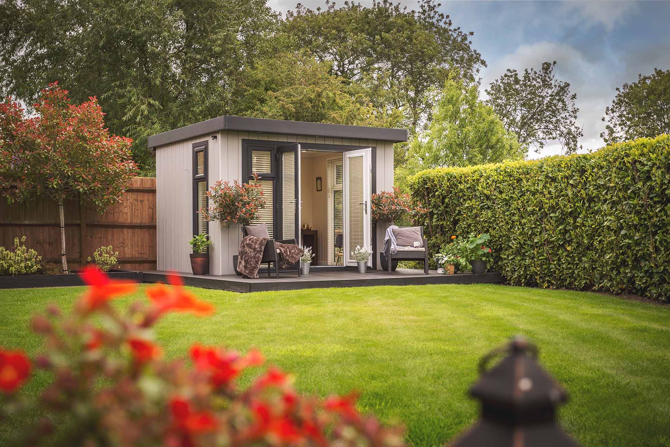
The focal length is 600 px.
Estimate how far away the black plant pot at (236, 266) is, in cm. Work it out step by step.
Opposite edges: (234, 254), (238, 275)
Real span ~ 33.6 cm
Span in the image = sqrt((238 - 234)**2 + (275 - 254)**2) = 21 px
Depth = focal length * real span / span in the image = 600 * 33.6 / 21 = 960.0 cm
